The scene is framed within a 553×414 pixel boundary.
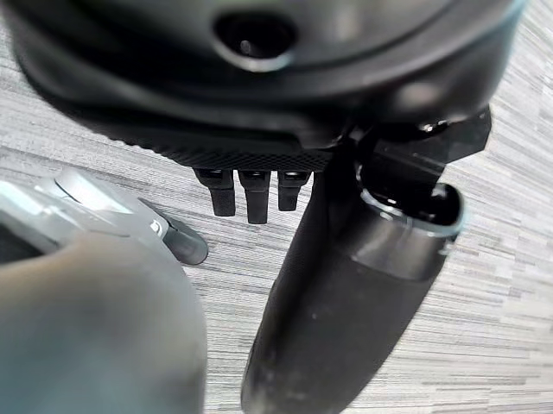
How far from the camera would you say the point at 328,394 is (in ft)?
0.32

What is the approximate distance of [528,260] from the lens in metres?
0.93

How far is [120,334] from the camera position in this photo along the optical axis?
4.73 inches

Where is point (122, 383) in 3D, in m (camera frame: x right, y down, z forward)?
(-0.069, 0.069, 0.107)

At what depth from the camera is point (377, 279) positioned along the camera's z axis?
74 mm

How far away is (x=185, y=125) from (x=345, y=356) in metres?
0.09

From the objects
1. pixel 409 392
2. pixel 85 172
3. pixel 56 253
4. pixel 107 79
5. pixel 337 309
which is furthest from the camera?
pixel 409 392

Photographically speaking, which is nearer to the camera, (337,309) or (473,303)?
(337,309)

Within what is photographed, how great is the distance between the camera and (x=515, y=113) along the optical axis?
0.89m

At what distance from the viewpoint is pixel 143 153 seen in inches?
21.09

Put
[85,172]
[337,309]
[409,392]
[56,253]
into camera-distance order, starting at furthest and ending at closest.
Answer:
[409,392] > [85,172] > [56,253] > [337,309]

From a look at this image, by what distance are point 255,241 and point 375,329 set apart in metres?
0.54

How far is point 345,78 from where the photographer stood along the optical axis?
0.05 metres

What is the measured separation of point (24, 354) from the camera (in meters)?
0.08

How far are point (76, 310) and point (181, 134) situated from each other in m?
0.10

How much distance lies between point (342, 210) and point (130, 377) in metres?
0.12

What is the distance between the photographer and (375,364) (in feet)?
0.30

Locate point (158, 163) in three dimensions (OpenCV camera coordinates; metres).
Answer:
(-0.271, -0.111, 0.545)

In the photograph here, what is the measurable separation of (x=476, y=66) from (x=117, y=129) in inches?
3.18

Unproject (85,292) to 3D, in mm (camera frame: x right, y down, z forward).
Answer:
(-94, 35, 121)

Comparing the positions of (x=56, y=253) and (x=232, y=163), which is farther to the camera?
(x=56, y=253)

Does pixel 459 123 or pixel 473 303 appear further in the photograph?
pixel 473 303

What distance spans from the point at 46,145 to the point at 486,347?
1.32 m
